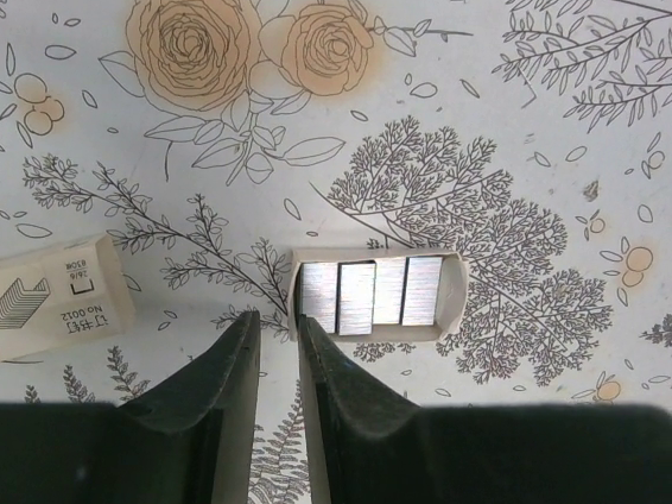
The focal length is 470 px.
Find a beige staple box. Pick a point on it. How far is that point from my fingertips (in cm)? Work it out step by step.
Where the fingertips would meet: pixel (278, 325), depth ≈ 14.9 cm
Beige staple box: pixel (58, 295), depth ≈ 14.4 cm
Ahead = object depth − fingertip depth = 14.4 − 14.9 = -0.5 cm
Right of the fingertips ≈ -6.8 cm
Down from the fingertips ≈ -1.0 cm
Straight-line distance = √(ahead² + right² + down²) = √((-0.5)² + (-6.8)² + (-1.0)²) = 6.9 cm
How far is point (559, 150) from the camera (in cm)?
15.8
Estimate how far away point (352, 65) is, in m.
0.144
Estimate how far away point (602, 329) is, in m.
0.186
